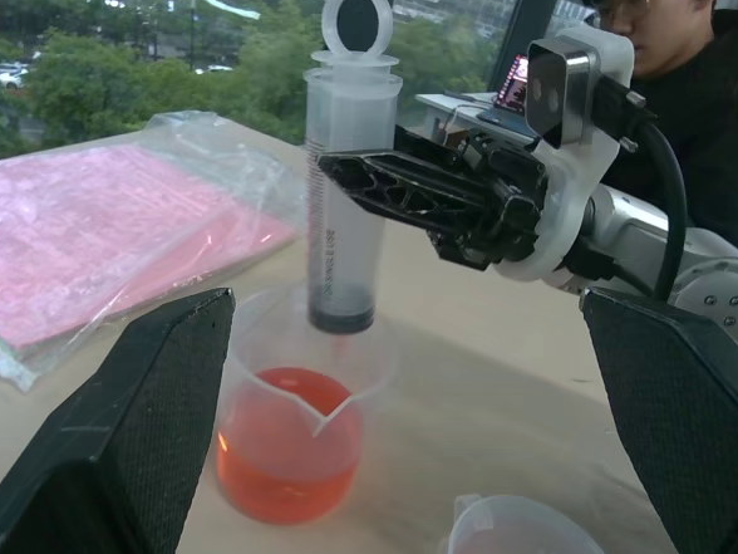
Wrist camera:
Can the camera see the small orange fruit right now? No.
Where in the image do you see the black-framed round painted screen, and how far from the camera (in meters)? This image doesn't seem to have a black-framed round painted screen in it.
